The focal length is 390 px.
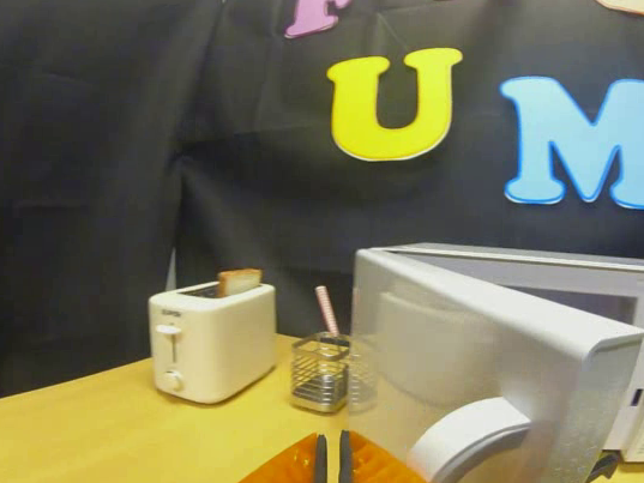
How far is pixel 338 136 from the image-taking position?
822mm

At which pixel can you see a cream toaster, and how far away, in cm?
(210, 340), 46.5 cm

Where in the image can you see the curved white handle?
(468, 440)

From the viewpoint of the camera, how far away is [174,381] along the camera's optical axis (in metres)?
0.459

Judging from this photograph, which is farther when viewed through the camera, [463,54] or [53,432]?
[463,54]

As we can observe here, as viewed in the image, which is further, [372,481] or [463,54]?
[463,54]

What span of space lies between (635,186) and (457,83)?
41.3cm

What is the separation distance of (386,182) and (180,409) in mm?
589

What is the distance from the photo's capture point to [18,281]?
672 mm

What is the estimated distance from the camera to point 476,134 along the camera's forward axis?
0.683 meters

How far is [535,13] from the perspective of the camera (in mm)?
630

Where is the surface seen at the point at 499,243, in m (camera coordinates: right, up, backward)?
(0.316, 0.001, -0.654)

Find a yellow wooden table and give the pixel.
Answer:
(65, 459)

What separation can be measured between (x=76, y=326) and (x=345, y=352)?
2.245 feet

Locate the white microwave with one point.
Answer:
(632, 338)

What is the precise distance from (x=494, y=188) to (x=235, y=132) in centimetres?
64.1

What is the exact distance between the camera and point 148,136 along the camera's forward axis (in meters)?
0.932

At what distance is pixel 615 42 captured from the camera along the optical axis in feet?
1.761

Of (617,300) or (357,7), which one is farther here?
(357,7)

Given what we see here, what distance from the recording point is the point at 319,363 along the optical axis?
1.602ft

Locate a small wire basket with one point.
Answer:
(322, 374)

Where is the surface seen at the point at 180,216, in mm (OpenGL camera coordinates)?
(-382, 84, -1015)
